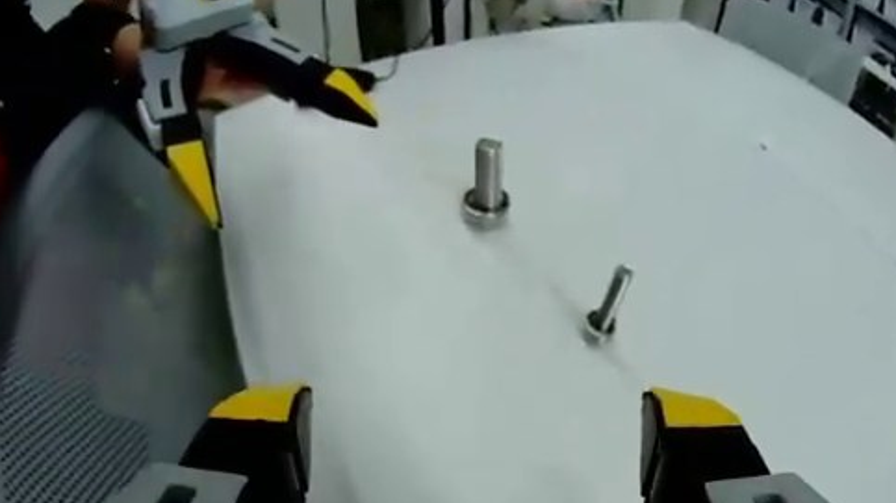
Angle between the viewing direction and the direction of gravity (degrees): 43
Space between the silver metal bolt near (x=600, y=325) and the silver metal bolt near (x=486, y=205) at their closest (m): 0.10
